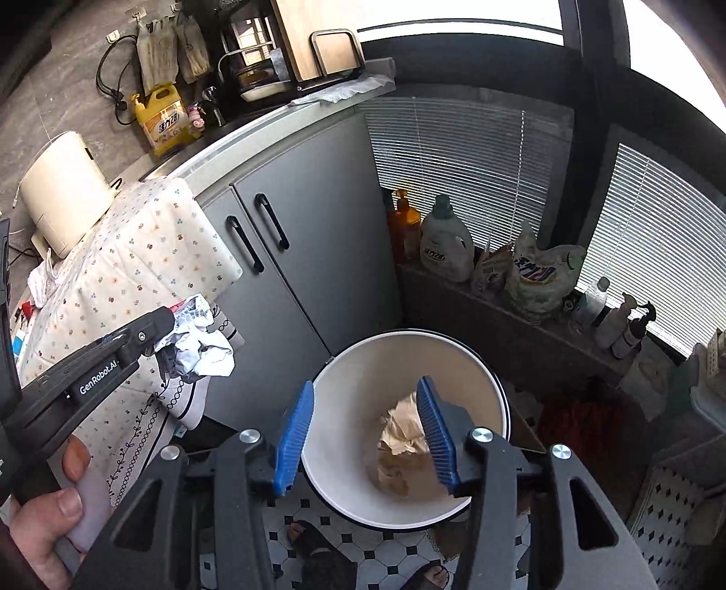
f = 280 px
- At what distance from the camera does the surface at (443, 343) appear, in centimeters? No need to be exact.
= 33
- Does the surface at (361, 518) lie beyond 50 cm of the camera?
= Nope
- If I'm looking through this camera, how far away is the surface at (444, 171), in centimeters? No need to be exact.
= 64
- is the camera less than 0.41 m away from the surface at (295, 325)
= Nope
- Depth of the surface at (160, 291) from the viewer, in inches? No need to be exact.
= 12
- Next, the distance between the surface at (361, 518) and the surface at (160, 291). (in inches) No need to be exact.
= 15
